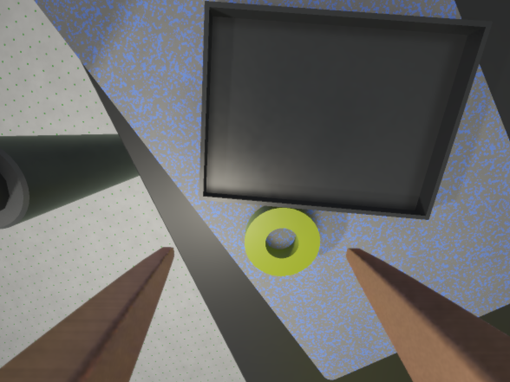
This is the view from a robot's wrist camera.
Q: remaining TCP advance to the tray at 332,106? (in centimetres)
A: 11.4 cm
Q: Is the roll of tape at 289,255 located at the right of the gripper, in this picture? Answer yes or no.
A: yes
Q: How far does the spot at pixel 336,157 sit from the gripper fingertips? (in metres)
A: 0.137 m
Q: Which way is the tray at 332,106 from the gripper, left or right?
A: right
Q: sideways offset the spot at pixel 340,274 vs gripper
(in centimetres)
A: 9.6 cm right
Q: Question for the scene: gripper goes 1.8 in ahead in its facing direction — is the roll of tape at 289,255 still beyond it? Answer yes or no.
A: yes
